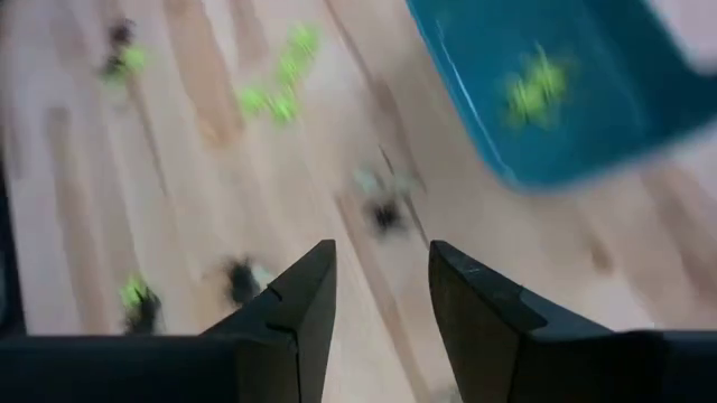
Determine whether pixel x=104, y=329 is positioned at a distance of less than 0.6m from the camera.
Yes.
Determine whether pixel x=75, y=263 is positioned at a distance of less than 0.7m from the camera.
Yes.
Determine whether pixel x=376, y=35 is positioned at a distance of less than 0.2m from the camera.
No.
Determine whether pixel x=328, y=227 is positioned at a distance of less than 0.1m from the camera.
No.
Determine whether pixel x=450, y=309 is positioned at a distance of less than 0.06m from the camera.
No.
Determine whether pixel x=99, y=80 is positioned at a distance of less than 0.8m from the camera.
Yes.
